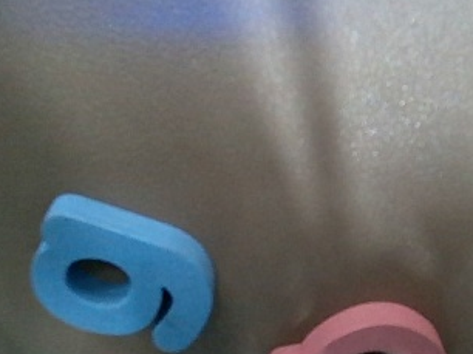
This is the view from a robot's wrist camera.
<question>Can the hand, opened 0.06 m, get around the small blue letter? Format: JSON</question>
<answer>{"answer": true}</answer>
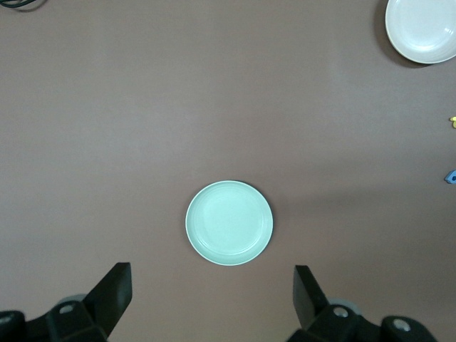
<question>Can the hand, opened 0.4 m, get around the mint-green plate @ [229, 220]? Format: JSON</question>
<answer>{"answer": true}</answer>
